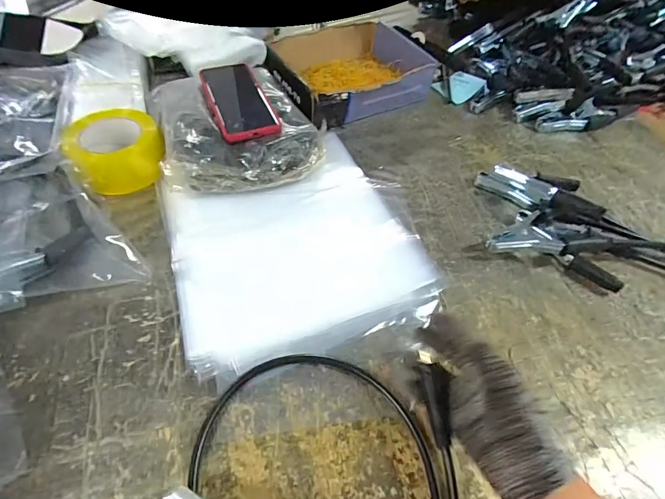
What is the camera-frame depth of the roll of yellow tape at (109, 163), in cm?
53.4
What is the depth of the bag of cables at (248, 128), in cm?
57.2
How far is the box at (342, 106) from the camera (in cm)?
69.3
